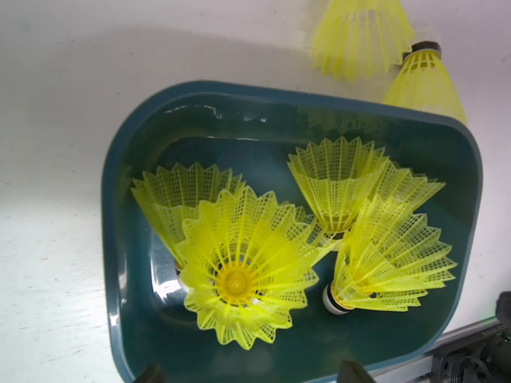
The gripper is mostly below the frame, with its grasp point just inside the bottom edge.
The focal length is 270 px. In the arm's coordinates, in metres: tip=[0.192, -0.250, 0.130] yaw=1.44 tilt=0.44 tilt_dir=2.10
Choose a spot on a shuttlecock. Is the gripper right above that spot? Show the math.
Shuttlecock: at (249, 255)
Going straight down, the gripper lands at: (223, 309)
Gap right in the image ≈ 0.020 m
Gap up in the image ≈ 0.020 m
Image right, in the arm's axes = (cos(yaw), sin(yaw)) = (cos(1.44), sin(1.44)) = (0.130, 0.991)
Image up, in the arm's axes = (-sin(yaw), cos(yaw)) = (-0.991, 0.130)
Move = gap right × image right + gap up × image up = 0.020 × (0.130, 0.991) + 0.020 × (-0.991, 0.130) = (-0.017, 0.022) m
Goal = tip + move = (0.192, -0.250) + (-0.017, 0.022) = (0.175, -0.228) m
Distance to move = √((-0.017)² + 0.022²) = 0.028 m
Lined up (within 0.02 m)? 0.028 ≥ 0.02, so no
